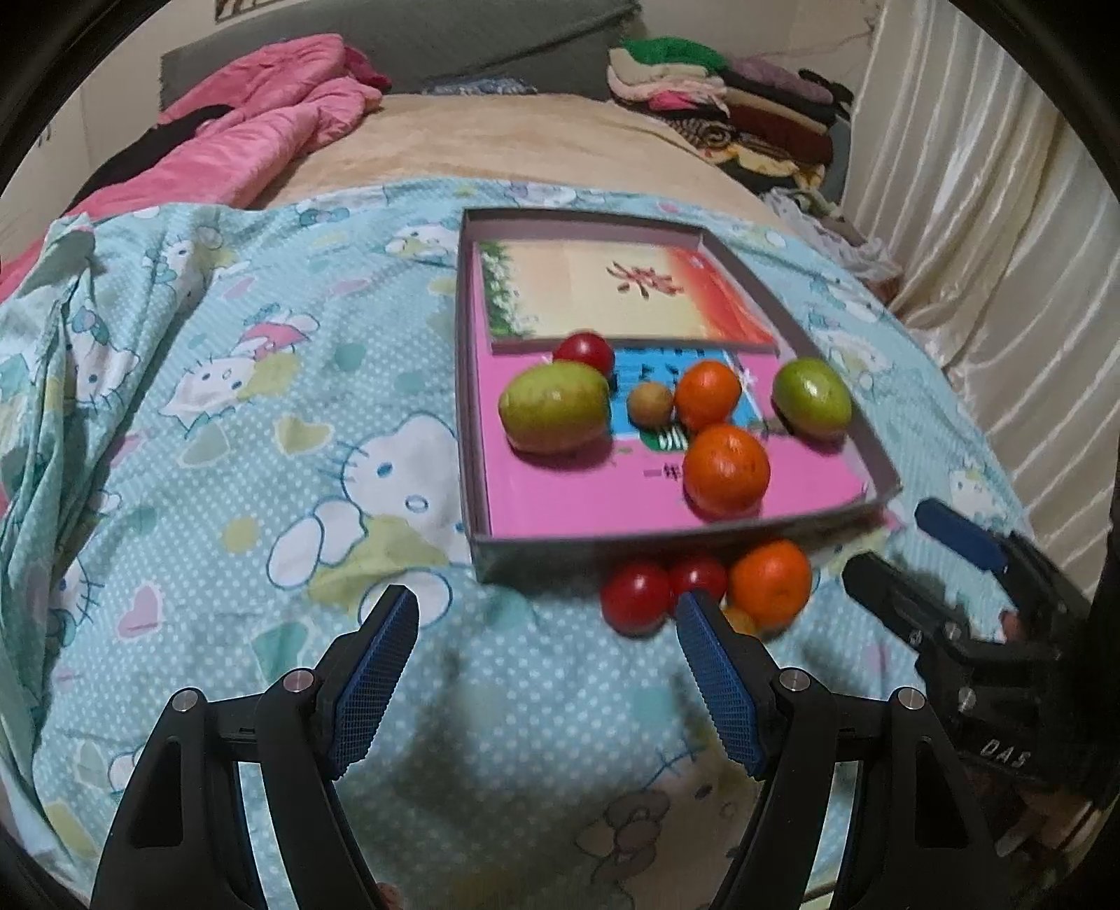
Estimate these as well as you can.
Prompt: How much jaw opening does the small yellow-brown round fruit near (x=651, y=400) require?
Response: About 0.023m

Prompt: How broad is the green fruit near (x=554, y=406)?
Response: About 0.048m

Prompt: Which of the small yellow-brown round fruit near (x=651, y=400) and the tomato near (x=635, y=598) is at the greater distance from the camera?
Response: The small yellow-brown round fruit

